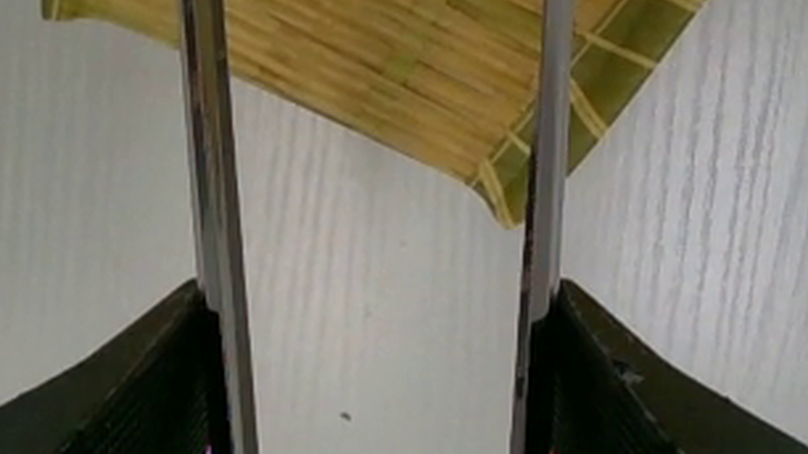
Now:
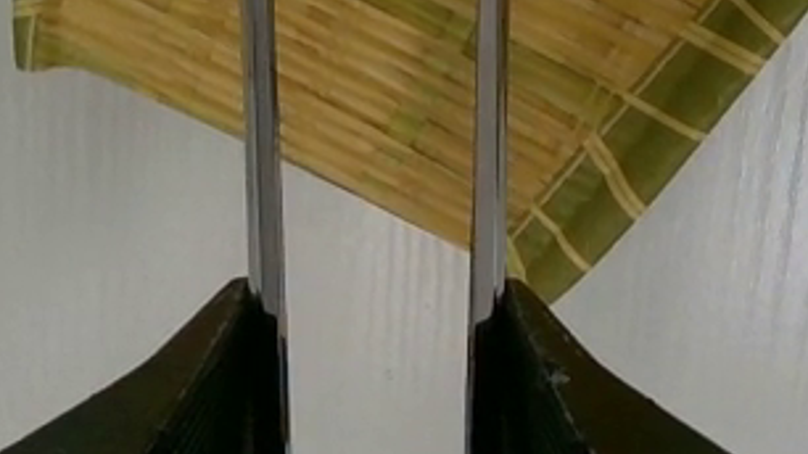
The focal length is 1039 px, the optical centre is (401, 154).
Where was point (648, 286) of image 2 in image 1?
[597, 217]
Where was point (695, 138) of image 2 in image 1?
[649, 66]
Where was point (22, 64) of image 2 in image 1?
[48, 14]
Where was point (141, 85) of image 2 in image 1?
[159, 34]
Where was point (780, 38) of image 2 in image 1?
out of view
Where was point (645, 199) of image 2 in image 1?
[607, 120]
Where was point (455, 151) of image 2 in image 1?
[442, 88]
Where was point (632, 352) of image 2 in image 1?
[584, 278]
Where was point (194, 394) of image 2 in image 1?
on the gripper
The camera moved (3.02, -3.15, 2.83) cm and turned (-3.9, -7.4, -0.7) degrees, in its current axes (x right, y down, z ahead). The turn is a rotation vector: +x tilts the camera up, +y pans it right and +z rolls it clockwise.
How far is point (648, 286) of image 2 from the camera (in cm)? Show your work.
Match in image 1: (597, 217)
Lens distortion: small
With the camera's turn undone = (597, 217) rotated by (3.9, 7.4, 0.7) degrees = (739, 150)
Shift in y = 150 - 286 = -136 px
Pixels from centre = 150 - 154 = -4 px
Depth = (focal length × move down - pixels from centre × move ahead) / shift = (1039 × (-3.15) - (-4) × 2.83) / (-136) = (-3272.85 - (-11.32)) / (-136) = -3261.53 / (-136) = 24.0 cm
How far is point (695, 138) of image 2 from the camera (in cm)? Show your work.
Match in image 1: (649, 66)
Lens distortion: small
With the camera's turn undone = (649, 66) rotated by (3.9, 7.4, 0.7) degrees = (801, -7)
Shift in y = -7 - 138 = -145 px
Pixels from centre = -7 - 154 = -161 px
Depth = (focal length × move down - pixels from centre × move ahead) / shift = (1039 × (-3.15) - (-161) × 2.83) / (-145) = (-3272.85 - (-455.63)) / (-145) = -2817.22 / (-145) = 19.4 cm
